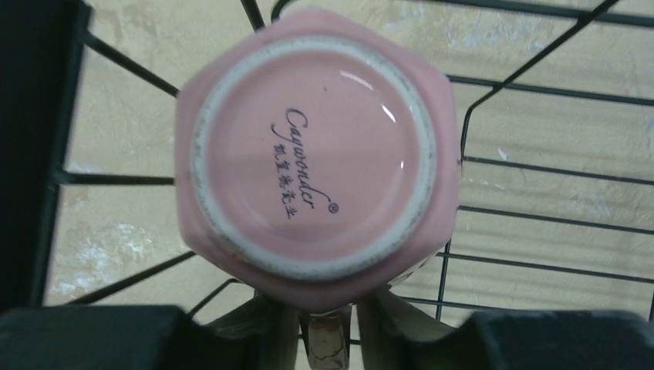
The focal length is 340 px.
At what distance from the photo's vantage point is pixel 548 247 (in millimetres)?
195

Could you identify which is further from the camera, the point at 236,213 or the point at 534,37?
the point at 534,37

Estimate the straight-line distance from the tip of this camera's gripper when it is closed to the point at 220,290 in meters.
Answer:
0.091

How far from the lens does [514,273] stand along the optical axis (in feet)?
0.640

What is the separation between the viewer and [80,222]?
0.205 meters

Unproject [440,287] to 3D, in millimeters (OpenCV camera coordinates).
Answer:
(64, 58, 197)

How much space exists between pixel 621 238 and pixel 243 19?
0.857 feet

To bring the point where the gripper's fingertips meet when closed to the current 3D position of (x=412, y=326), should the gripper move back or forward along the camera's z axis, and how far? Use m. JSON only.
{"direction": "back", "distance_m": 0.072}

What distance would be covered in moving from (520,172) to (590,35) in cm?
9.3

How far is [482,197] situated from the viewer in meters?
0.195

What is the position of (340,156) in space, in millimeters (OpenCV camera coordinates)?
(2, -7, 68)

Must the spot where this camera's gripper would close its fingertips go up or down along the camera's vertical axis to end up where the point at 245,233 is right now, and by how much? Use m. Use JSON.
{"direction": "up", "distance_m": 0.027}

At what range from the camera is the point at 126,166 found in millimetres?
204

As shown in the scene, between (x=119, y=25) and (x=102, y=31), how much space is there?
0.037ft

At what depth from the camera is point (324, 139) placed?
0.068m

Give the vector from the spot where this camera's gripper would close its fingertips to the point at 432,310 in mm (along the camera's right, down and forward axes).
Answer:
(61, 36, 51)

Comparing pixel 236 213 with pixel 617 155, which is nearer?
pixel 236 213

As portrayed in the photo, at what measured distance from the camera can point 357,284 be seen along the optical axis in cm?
7.2

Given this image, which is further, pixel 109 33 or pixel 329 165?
pixel 109 33

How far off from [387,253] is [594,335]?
0.129 feet

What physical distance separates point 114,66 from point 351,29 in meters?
0.200

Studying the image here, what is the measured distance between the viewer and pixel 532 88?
19.7 cm

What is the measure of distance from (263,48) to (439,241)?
54mm

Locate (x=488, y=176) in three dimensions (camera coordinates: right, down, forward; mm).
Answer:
(91, -7, 194)

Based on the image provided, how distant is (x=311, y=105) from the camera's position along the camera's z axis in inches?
2.64
